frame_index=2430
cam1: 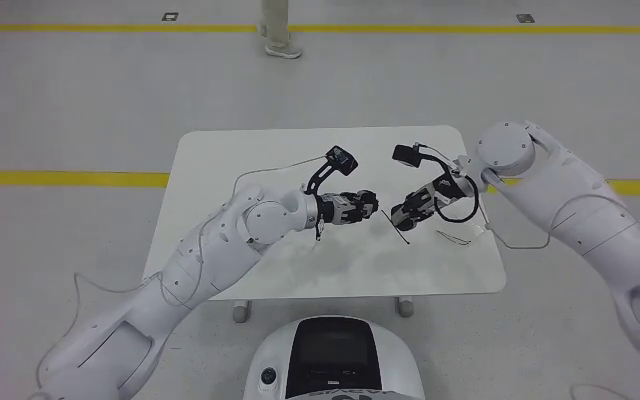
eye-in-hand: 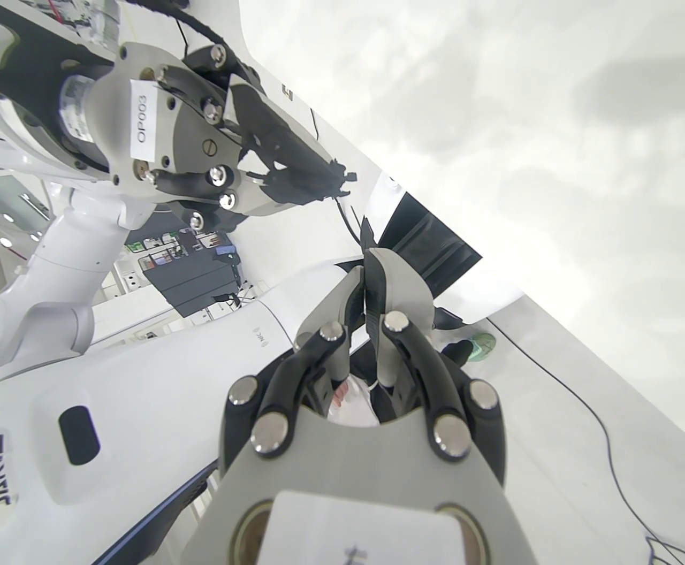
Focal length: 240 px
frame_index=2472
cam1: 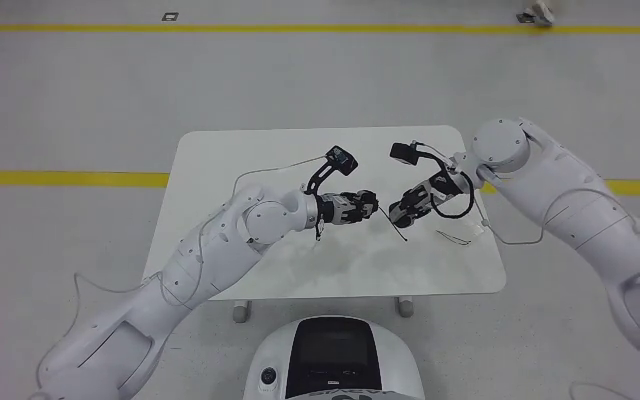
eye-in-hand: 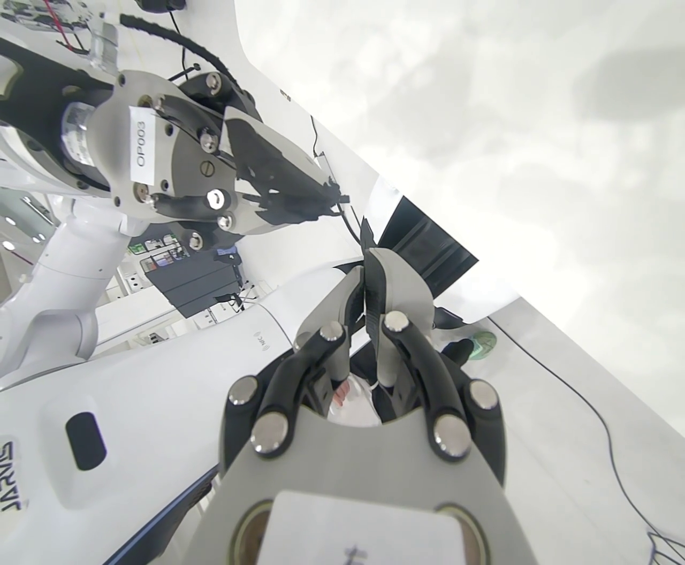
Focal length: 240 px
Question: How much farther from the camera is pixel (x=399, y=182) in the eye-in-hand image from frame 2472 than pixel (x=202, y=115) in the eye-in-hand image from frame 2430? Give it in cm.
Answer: 26.5 centimeters

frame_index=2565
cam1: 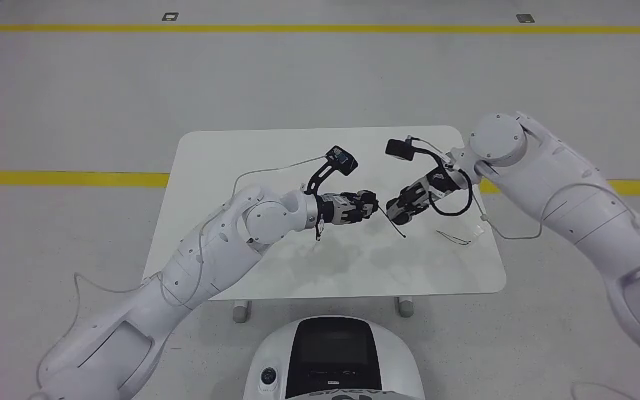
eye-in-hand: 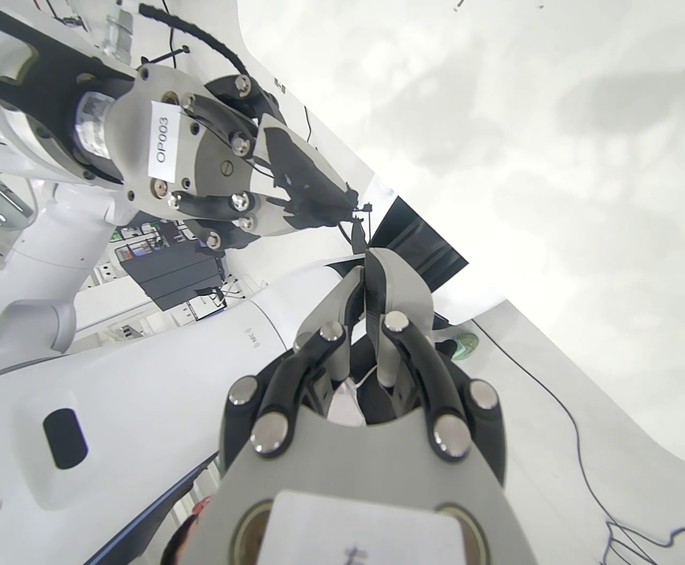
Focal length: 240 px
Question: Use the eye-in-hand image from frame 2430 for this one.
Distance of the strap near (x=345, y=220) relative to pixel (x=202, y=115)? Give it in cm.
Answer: 159.9 centimeters

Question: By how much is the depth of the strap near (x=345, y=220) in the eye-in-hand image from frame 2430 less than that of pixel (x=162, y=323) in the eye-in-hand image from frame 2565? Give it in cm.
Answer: 327.3 centimeters

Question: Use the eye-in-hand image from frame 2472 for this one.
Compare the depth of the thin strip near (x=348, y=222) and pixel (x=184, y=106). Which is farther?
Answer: the thin strip near (x=348, y=222)

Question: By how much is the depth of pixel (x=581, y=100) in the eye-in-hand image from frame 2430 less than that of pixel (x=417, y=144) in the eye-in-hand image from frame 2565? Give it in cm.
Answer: 12.6 centimeters

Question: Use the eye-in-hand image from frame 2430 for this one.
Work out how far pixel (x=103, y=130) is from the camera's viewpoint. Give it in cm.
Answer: 11.3 centimeters

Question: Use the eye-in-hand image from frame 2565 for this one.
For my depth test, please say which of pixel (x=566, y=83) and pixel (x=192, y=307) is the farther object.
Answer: pixel (x=192, y=307)

